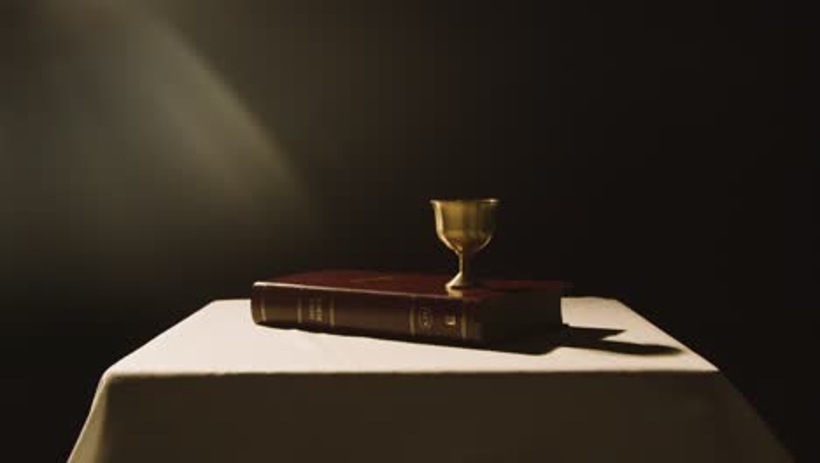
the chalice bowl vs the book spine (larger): book spine
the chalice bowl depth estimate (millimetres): 1139
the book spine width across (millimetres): 37
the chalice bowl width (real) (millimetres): 52
